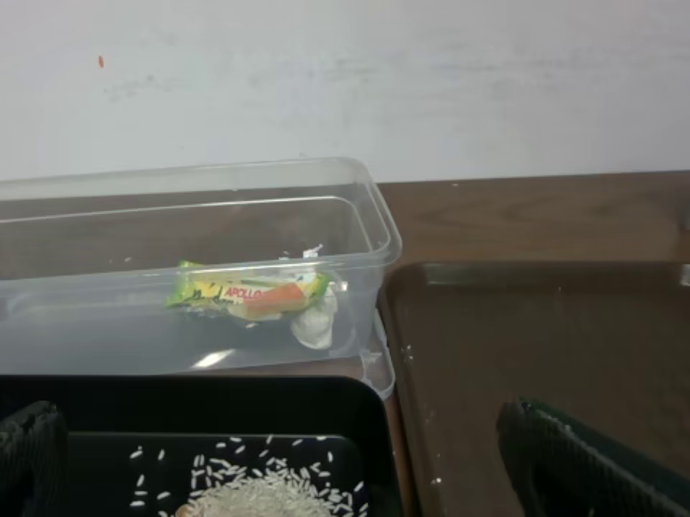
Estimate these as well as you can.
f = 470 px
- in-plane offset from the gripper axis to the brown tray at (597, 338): right 236 millimeters, then down 132 millimeters
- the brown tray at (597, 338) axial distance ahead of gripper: 213 millimeters
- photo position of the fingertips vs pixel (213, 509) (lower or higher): higher
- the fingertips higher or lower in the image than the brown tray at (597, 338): lower
